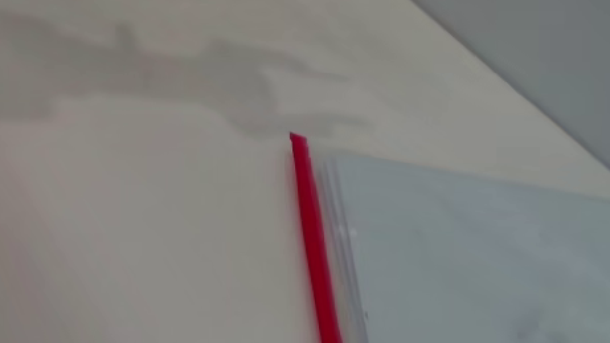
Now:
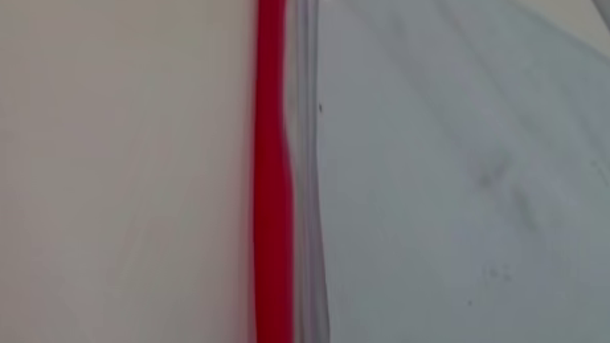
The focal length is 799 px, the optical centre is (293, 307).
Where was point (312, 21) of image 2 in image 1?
[349, 253]
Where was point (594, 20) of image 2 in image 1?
[600, 175]
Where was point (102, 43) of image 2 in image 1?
[198, 314]
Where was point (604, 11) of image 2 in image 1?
[609, 165]
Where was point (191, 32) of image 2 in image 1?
[258, 289]
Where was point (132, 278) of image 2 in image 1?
out of view
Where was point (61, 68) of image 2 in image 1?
[174, 339]
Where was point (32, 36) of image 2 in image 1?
[152, 324]
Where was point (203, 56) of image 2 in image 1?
[270, 302]
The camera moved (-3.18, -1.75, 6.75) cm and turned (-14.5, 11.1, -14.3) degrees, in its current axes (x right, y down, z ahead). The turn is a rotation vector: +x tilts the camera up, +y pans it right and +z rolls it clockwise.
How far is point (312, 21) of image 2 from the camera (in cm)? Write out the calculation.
In image 1: (349, 253)
Lens distortion: small
Corrected for the turn = (349, 253) rotated by (14.5, -11.1, 14.3) degrees = (232, 40)
Shift in x = 232 - 312 = -80 px
Pixels from centre = 232 - 293 = -61 px
Depth = (focal length * move right - pixels from centre * move ahead) / shift = (799 * (-3.18) - (-61) * 6.75) / (-80) = (-2540.82 - (-411.75)) / (-80) = -2129.07 / (-80) = 26.6 cm
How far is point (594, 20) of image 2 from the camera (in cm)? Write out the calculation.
In image 1: (600, 175)
Lens distortion: small
Corrected for the turn = (600, 175) rotated by (14.5, -11.1, 14.3) degrees = (495, 34)
Shift in x = 495 - 594 = -99 px
Pixels from centre = 495 - 293 = 202 px
Depth = (focal length * move right - pixels from centre * move ahead) / shift = (799 * (-3.18) - 202 * 6.75) / (-99) = (-2540.82 - 1363.5) / (-99) = -3904.32 / (-99) = 39.4 cm
